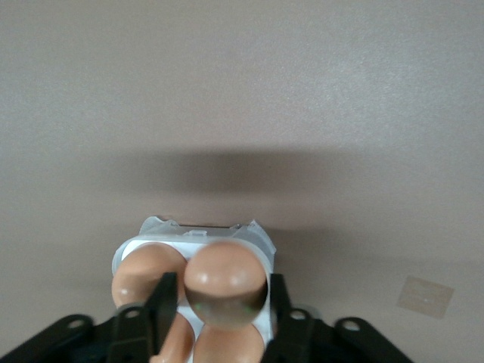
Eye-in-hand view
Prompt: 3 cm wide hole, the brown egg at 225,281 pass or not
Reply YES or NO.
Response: NO.

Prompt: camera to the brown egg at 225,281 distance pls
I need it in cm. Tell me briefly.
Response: That's 13.8 cm.

